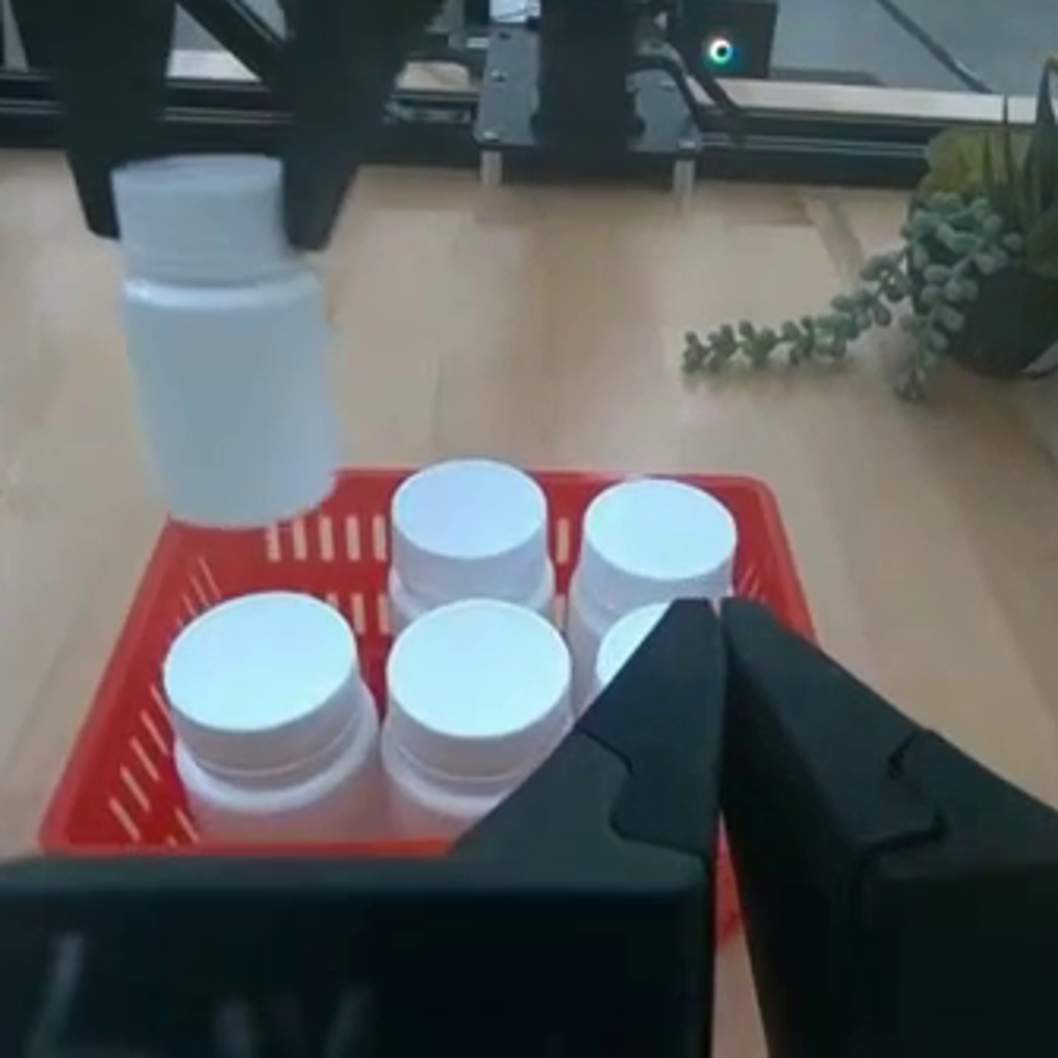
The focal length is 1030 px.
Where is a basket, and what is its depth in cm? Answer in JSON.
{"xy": [115, 816], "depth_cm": 19.5}
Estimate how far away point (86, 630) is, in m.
0.296
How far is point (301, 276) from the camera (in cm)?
21.2
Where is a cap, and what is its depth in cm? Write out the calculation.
Position in the image: (263, 683)
Opposite edges: (165, 693), (357, 672)
Size in pixels = sqrt((357 - 165)**2 + (693 - 672)**2) = 193 px
True size ~ 3.6 cm
Depth = focal length * true size / size in pixels = 1030 * 3.6 / 193 = 19.2 cm
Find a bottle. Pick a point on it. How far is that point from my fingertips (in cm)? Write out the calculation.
Where the fingertips would meet: at (721, 664), depth ~ 10.9 cm
Bottle: at (228, 330), depth ~ 20.4 cm
Forward = object depth - fingertip depth = 20.4 - 10.9 = 9.5 cm
Right of the fingertips ~ -8.9 cm
Down from the fingertips ~ -5.0 cm
Straight-line distance = sqrt(forward**2 + right**2 + down**2) = sqrt(9.5**2 + (-8.9)**2 + (-5.0)**2) = 13.9 cm
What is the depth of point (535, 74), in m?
0.625
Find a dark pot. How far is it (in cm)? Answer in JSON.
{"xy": [1037, 320], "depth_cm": 40.9}
